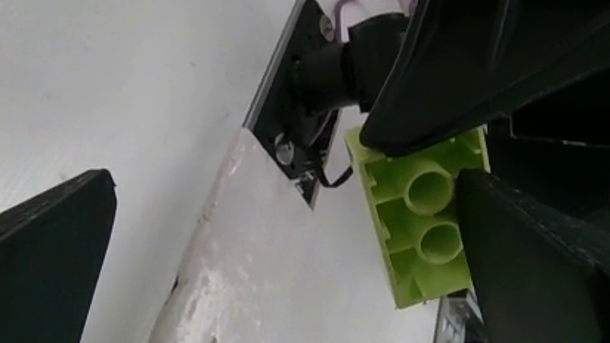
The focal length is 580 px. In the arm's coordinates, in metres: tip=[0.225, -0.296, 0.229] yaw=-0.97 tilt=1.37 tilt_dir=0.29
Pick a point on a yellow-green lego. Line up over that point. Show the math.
Yellow-green lego: at (409, 191)
Where the gripper would land: (281, 182)
Error right in the picture ≈ 0.018 m
Error up in the picture ≈ -0.002 m
Picture right, in the arm's axes = (cos(yaw), sin(yaw)) = (cos(-0.97), sin(-0.97)) = (0.565, -0.825)
Picture up, in the arm's axes = (-sin(yaw), cos(yaw)) = (0.825, 0.565)
Move = error right · picture right + error up · picture up = 0.018 · (0.565, -0.825) + (-0.002) · (0.825, 0.565) = (0.009, -0.016) m
New position = tip + move = (0.225, -0.296) + (0.009, -0.016) = (0.234, -0.312) m
Distance to move = √(0.009² + (-0.016)²) = 0.018 m
Lined up to begin with (within 0.02 m)? 0.018 < 0.02, so yes
